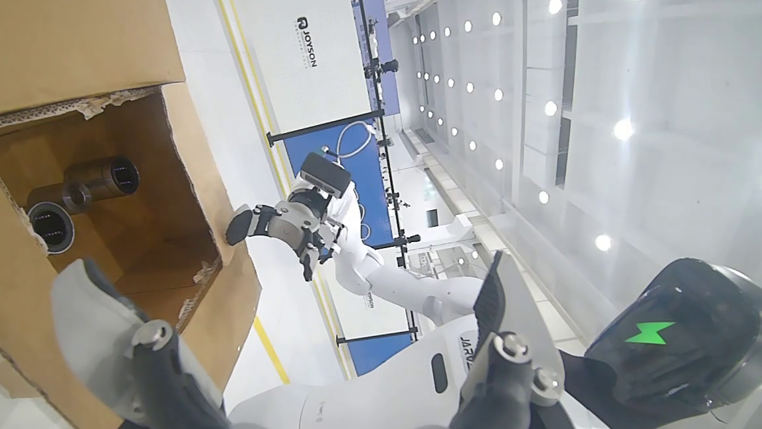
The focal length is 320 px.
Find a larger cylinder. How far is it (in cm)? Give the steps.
Pixel: (50, 225)
Opposite edges: (39, 203), (68, 249)
Span in the image = √((68 - 39)² + (249 - 203)²) = 54 px
Actual span ≈ 4.8 cm
Distance from the camera = focal length × actual span / span in the image = 320 × 4.8 / 54 = 28.4 cm
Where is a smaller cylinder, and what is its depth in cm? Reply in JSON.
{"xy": [105, 177], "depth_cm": 36.6}
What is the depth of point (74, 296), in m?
0.08
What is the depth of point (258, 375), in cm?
244.8
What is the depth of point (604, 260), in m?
4.80
